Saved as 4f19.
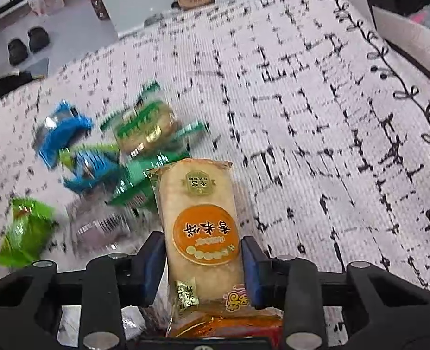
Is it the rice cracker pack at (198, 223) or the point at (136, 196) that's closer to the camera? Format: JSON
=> {"answer": "rice cracker pack at (198, 223)"}
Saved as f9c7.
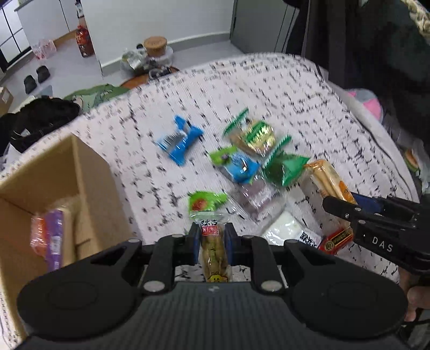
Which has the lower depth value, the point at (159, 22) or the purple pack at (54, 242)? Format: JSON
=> {"answer": "purple pack at (54, 242)"}
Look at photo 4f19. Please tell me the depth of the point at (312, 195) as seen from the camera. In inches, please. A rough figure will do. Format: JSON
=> {"answer_in": 7}
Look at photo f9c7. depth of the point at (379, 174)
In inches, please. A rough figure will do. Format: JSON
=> {"answer_in": 9}
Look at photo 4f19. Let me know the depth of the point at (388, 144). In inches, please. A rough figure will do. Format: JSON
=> {"answer_in": 7}
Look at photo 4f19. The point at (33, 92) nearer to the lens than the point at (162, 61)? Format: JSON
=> {"answer": false}
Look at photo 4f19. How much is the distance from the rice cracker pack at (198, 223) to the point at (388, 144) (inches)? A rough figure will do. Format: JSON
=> {"answer_in": 5}
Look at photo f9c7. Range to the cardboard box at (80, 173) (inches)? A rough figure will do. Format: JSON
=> {"answer_in": 6}
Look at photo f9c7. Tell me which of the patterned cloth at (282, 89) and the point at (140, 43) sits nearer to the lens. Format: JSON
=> {"answer": "patterned cloth at (282, 89)"}
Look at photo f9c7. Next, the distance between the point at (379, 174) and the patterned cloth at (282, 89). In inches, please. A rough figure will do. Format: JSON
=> {"answer_in": 9}
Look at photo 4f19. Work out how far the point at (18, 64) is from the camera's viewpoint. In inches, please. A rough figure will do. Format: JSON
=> {"answer_in": 63}
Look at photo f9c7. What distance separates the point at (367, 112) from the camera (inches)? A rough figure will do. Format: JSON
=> {"answer_in": 11}
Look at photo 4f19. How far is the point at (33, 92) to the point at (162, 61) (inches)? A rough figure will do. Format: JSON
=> {"answer_in": 7}
